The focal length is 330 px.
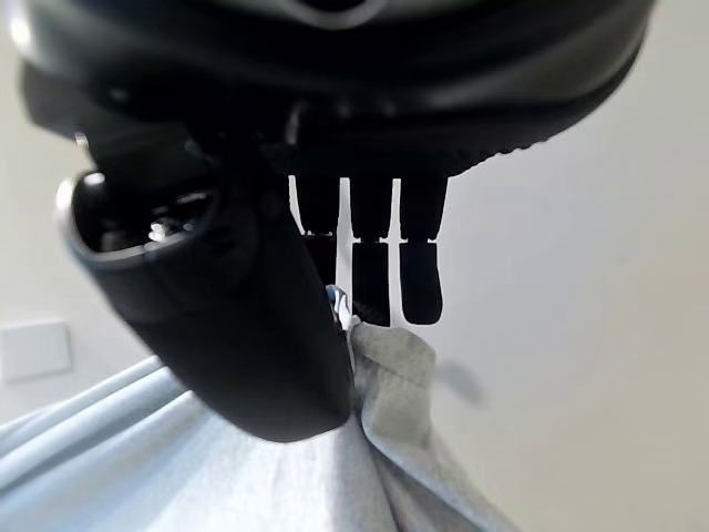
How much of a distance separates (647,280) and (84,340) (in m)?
0.87

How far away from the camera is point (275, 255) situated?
62 mm

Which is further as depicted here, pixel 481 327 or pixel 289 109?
pixel 481 327

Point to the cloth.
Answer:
[377, 443]

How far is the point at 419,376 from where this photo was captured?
103 millimetres

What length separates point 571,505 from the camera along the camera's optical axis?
1.334 feet

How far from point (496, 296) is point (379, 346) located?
374 mm

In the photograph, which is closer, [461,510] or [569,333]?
[461,510]

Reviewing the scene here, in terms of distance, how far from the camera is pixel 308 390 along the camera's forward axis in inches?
3.17

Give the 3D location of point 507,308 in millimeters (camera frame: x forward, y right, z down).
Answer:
(428, 197, 40)

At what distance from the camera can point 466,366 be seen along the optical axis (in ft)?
1.56

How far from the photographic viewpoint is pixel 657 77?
0.34 metres

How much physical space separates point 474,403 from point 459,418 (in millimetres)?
39

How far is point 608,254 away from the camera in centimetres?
36.6

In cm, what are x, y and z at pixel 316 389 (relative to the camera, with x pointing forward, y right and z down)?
(8.1, -0.9, 2.7)

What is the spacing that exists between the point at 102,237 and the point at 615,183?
45.1 centimetres

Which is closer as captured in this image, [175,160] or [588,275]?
[175,160]

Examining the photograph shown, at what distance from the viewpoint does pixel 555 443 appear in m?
0.41
